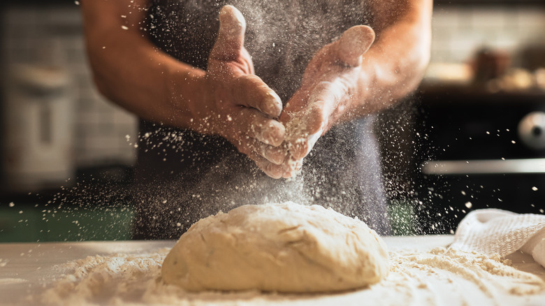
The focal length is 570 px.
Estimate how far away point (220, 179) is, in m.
0.734
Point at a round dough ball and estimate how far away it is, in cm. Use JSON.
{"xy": [277, 250], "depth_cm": 49.0}
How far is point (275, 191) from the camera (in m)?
0.718
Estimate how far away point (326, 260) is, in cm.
48.2
